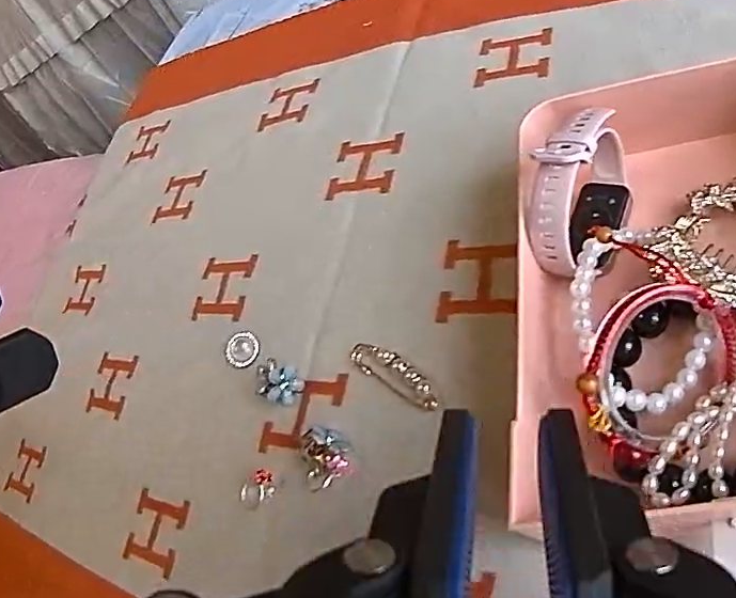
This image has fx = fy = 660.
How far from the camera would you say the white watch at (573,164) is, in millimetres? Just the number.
225

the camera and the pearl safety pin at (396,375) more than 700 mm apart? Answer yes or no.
No.

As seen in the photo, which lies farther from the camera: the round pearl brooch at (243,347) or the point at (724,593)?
round pearl brooch at (243,347)

